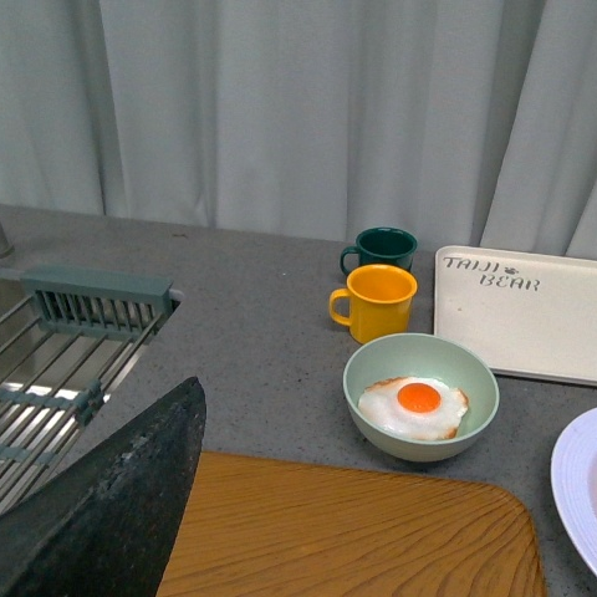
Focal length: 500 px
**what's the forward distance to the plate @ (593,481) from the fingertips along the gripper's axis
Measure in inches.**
about 7.5 inches

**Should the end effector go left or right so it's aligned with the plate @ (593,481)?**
right

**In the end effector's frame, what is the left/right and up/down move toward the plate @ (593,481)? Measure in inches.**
right: 6.9 inches; down: 9.9 inches

